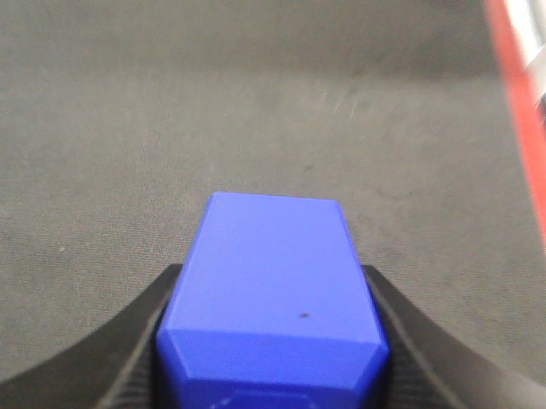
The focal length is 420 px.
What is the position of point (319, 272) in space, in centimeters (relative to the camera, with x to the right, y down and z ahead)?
(1.2, 2.0, 10.5)

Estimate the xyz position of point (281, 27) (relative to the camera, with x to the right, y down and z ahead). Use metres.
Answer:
(0.012, -0.221, 0.575)

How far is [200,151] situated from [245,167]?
0.054 m

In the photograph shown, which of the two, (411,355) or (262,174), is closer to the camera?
(411,355)

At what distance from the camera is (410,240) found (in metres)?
0.411

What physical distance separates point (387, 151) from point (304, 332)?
409 mm

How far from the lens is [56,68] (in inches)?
20.78

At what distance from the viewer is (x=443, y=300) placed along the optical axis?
0.381 metres

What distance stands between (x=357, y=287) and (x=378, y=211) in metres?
0.339

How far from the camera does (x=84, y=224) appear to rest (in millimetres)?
416

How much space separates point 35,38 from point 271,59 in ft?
1.011

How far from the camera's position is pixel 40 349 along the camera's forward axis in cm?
35.5

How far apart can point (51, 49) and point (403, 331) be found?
0.591 m

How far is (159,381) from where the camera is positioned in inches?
3.36

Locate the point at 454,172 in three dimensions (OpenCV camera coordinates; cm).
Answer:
(19.3, -1.9, 45.4)

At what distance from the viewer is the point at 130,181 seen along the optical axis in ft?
1.453

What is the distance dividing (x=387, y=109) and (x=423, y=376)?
0.461 meters

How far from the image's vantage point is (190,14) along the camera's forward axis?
58.6cm

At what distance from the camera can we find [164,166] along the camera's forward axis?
453 millimetres

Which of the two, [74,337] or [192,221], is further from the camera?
[192,221]

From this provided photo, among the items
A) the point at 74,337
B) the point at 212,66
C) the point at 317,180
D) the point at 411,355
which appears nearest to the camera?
the point at 411,355

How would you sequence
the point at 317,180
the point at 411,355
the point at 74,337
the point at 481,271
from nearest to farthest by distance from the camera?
the point at 411,355 → the point at 74,337 → the point at 481,271 → the point at 317,180

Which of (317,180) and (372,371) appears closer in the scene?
(372,371)
